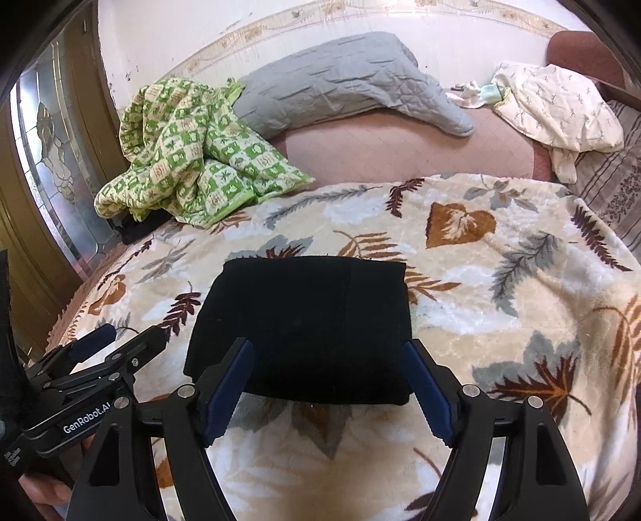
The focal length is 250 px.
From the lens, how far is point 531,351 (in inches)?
6.85

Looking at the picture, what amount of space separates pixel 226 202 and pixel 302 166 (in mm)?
207

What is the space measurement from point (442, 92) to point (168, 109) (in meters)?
0.644

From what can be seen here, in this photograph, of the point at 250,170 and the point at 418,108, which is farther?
the point at 250,170

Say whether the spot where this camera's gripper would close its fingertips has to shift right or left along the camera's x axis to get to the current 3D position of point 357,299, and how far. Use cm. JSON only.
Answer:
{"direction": "right", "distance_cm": 2.6}

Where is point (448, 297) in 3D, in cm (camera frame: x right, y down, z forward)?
(13.5, 2.3, 25.2)

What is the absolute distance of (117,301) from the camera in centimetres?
36.8

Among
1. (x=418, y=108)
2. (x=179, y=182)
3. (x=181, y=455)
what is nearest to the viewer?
(x=181, y=455)

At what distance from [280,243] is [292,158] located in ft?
0.955

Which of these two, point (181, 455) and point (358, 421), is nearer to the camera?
point (181, 455)

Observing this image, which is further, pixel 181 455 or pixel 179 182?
pixel 179 182

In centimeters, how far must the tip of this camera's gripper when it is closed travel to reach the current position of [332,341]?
6.8

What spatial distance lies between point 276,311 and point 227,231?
30.2 cm

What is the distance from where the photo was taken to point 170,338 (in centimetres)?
28.4

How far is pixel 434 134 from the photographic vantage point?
0.445 m

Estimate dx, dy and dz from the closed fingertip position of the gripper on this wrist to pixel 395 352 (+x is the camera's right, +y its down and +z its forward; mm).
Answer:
(51, 21, 47)

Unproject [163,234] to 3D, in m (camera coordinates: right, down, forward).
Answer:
(-0.441, -0.113, 0.553)

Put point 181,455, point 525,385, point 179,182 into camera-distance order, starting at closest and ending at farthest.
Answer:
1. point 181,455
2. point 525,385
3. point 179,182

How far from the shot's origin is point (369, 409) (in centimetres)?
18.4

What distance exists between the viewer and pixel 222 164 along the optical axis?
0.489 m

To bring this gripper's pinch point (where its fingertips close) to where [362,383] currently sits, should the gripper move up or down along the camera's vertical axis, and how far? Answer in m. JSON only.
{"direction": "down", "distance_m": 0.044}

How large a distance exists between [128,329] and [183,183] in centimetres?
36.2

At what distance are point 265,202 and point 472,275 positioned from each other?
1.377ft

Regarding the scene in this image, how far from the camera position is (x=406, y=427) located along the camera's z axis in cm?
16.5

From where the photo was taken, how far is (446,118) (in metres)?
0.380

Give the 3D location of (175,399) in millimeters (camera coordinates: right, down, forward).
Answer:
(-52, 43, 66)

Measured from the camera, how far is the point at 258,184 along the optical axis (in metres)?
0.515
